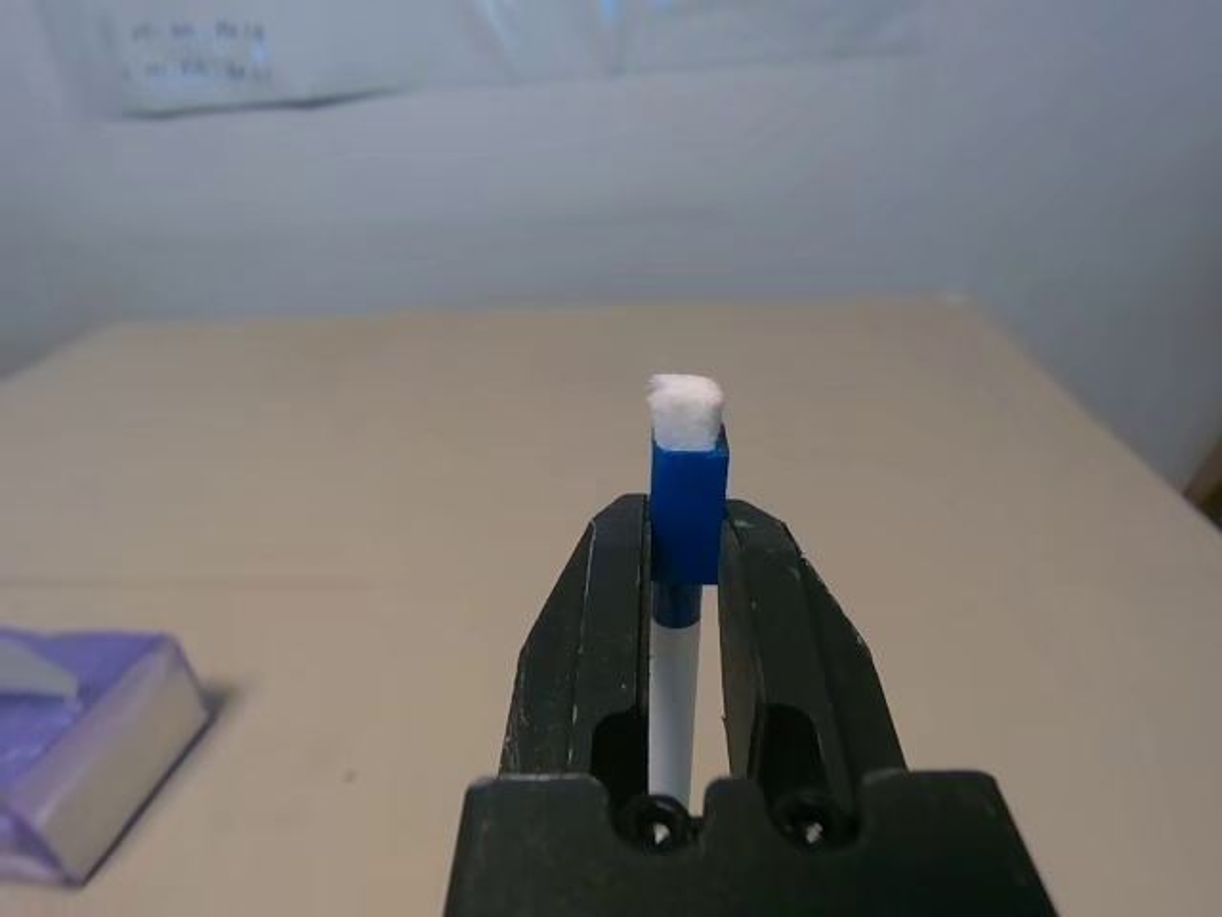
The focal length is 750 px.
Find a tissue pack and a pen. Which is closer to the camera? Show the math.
Tissue pack: pixel (86, 734), depth ≈ 32.2 cm
Pen: pixel (686, 501), depth ≈ 11.6 cm
Compare the depths: 11.6 < 32.2
Answer: pen
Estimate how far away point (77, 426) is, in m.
0.763
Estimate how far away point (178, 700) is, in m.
0.372
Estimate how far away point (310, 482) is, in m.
0.627
